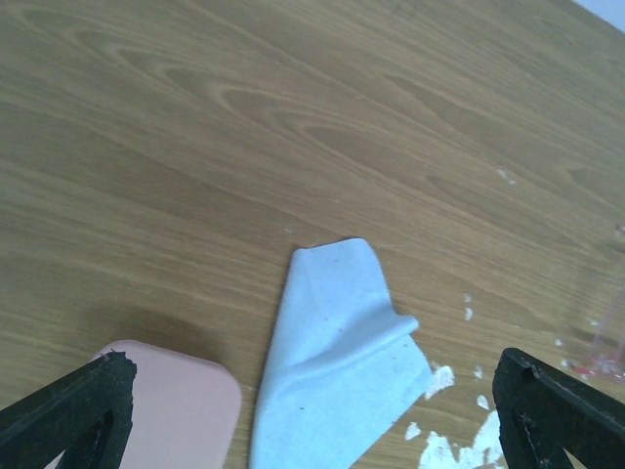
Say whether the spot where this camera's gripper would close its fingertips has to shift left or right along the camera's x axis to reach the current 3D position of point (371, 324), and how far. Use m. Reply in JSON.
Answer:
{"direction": "right", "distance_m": 0.036}

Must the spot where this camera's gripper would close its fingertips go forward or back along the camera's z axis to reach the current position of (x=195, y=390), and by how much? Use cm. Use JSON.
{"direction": "forward", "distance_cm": 7.4}

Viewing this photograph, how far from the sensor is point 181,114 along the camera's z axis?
232 millimetres

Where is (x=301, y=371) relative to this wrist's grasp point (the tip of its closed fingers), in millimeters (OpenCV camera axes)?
(-6, 37, 108)

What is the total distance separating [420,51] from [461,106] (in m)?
0.057

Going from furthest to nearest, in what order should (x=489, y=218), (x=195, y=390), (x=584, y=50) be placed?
(x=584, y=50), (x=489, y=218), (x=195, y=390)

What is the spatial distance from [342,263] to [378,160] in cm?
8.3

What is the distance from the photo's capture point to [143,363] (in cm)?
16.4

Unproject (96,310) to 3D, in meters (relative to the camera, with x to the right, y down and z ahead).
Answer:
(-0.107, 0.036, 0.190)

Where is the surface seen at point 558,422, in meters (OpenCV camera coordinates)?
(0.046, 0.034, 0.070)

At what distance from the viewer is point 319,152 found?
25.8cm

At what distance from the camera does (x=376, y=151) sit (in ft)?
0.901

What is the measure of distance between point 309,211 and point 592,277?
253 millimetres

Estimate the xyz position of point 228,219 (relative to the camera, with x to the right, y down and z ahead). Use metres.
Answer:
(-0.049, -0.011, 0.225)

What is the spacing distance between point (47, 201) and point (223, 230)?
9.0cm

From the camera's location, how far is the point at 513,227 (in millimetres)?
302

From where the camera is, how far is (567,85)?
1.238ft

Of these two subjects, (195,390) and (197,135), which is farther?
(197,135)

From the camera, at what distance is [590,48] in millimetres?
409

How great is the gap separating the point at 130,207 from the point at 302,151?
0.111 m

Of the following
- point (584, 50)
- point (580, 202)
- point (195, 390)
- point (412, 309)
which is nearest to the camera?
point (195, 390)

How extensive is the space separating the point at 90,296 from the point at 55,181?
0.064 meters

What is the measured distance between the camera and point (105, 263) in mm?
197

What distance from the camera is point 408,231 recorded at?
26.7 cm

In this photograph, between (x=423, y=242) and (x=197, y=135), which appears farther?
(x=423, y=242)

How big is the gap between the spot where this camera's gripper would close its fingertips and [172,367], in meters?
0.098

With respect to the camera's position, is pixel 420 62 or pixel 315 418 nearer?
pixel 315 418
